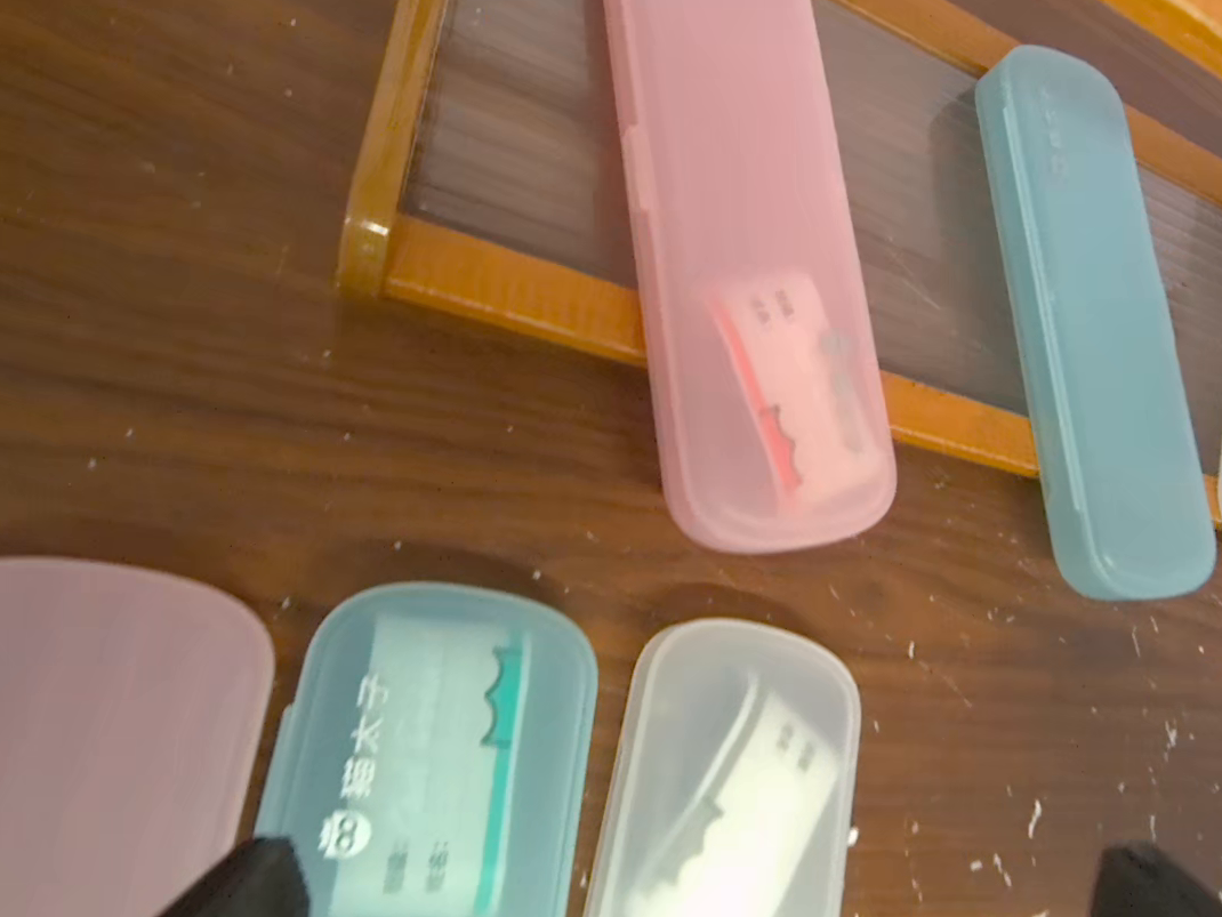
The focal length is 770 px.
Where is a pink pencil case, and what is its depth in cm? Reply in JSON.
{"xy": [770, 413], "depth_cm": 23.2}
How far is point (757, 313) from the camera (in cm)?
23.9
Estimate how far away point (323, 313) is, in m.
0.221
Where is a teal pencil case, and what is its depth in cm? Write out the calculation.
Location: (1090, 304)
Endpoints: (1035, 47), (1145, 598)
Span in pixels = sqrt((1145 - 1035)^2 + (598 - 47)^2) = 562 px
Real span: about 22.2 cm
Distance from the camera = focal length * real span / span in pixels = 770 * 22.2 / 562 = 30.4 cm
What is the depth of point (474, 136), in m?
0.240
